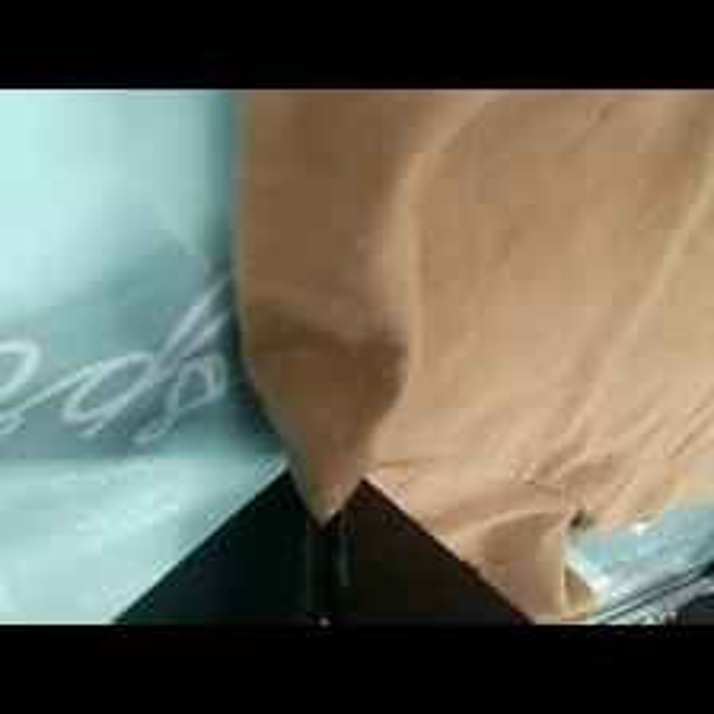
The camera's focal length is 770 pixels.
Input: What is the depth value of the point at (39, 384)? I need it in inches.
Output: About 5.0 in
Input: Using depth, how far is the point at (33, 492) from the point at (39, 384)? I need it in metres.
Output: About 0.026 m
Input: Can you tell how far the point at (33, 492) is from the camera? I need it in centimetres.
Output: About 14.1 cm
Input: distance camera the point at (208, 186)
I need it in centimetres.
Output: About 12.1 cm
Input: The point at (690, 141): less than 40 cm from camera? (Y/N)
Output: Y
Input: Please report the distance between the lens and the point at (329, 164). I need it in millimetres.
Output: About 125 mm
